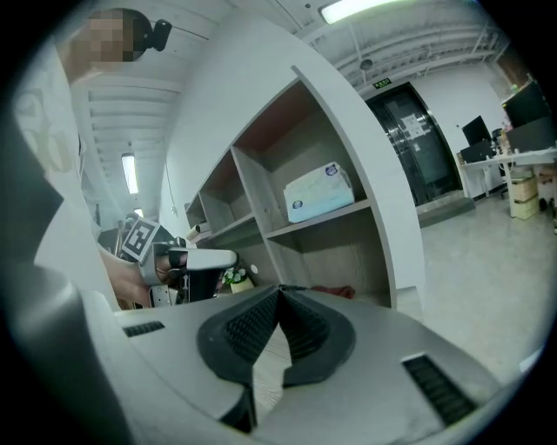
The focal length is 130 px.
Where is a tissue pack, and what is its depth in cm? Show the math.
Position in the image: (318, 194)
Edge pixels: (286, 203), (349, 180)
Apparent size = √((349 − 286)² + (203 − 180)²) = 67 px
Actual size ≈ 13.4 cm
Distance = focal length × actual size / apparent size = 130 × 13.4 / 67 = 26.0 cm
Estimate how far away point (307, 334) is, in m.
0.067
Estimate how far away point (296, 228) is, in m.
0.272
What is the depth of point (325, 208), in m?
0.235
